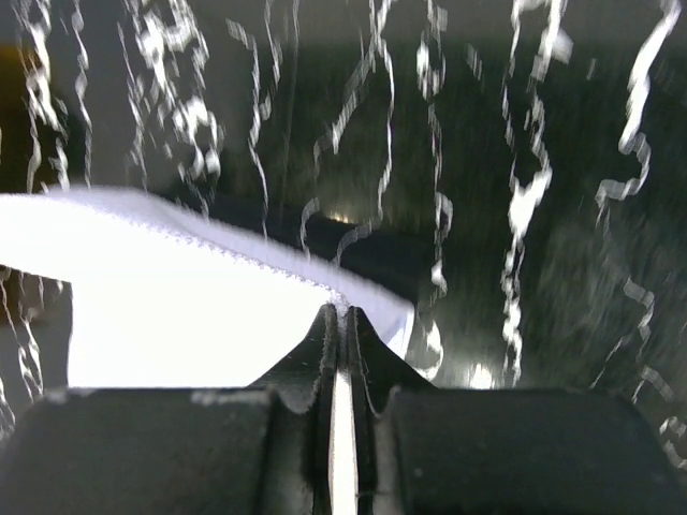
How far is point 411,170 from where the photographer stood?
0.210 meters

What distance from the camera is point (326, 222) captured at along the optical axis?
23.0 centimetres

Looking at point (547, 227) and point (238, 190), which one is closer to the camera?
point (547, 227)

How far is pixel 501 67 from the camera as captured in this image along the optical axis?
18.9cm

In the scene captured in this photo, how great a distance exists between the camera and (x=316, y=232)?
0.233 metres

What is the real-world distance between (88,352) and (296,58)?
10.13 inches

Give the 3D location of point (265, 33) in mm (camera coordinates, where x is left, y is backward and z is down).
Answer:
(44, -226, -124)

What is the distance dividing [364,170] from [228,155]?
8.4 centimetres

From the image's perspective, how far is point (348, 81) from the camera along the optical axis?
0.214 metres

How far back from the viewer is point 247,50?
0.757ft

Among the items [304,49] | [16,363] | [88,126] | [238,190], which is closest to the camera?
[304,49]

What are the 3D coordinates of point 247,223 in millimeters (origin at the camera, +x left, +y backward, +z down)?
(59, -247, -23)

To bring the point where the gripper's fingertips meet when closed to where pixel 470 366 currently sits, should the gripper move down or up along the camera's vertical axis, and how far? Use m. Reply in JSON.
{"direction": "down", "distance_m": 0.034}

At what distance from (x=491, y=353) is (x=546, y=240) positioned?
0.061 m

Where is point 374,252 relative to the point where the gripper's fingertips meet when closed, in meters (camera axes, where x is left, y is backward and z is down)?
(-0.016, -0.074, -0.024)

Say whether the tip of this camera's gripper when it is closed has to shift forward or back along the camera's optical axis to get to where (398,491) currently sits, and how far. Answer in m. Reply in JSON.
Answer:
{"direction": "back", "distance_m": 0.114}

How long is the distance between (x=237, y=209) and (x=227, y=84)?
7.1 centimetres

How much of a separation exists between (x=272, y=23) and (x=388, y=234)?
12.9 centimetres

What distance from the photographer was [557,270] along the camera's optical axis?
194 mm

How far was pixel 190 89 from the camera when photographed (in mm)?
247

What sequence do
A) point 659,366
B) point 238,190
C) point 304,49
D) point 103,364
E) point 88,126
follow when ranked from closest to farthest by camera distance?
point 659,366
point 304,49
point 238,190
point 88,126
point 103,364

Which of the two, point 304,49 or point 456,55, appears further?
point 304,49

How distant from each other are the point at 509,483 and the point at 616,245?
0.190 meters

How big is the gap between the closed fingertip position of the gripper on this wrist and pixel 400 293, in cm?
7.8

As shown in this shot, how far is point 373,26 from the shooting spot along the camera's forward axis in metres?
0.206

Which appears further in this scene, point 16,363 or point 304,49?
point 16,363

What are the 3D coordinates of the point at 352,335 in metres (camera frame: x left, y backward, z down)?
(-0.001, -0.113, 0.020)
